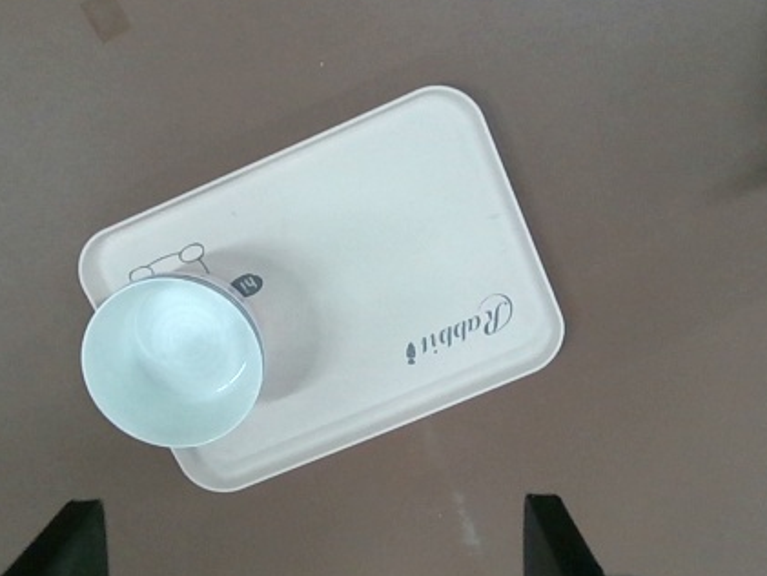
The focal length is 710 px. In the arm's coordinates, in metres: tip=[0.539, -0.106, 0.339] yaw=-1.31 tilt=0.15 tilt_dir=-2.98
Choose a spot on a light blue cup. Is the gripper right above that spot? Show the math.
Light blue cup: pixel (172, 349)
Going straight down, the gripper lands at: (355, 215)
Gap right in the image ≈ -0.132 m
Gap up in the image ≈ -0.093 m
Image right, in the arm's axes = (cos(yaw), sin(yaw)) = (cos(-1.31), sin(-1.31)) = (0.258, -0.966)
Image up, in the arm's axes = (-sin(yaw), cos(yaw)) = (0.966, 0.258)
Move = gap right * image right + gap up * image up = -0.132 * (0.258, -0.966) + (-0.093) * (0.966, 0.258) = (-0.124, 0.104) m
New position = tip + move = (0.539, -0.106) + (-0.124, 0.104) = (0.415, -0.002) m
Length of the move = sqrt((-0.124)^2 + 0.104^2) = 0.162 m
Lined up (within 0.02 m)? 0.162 >= 0.02, so no
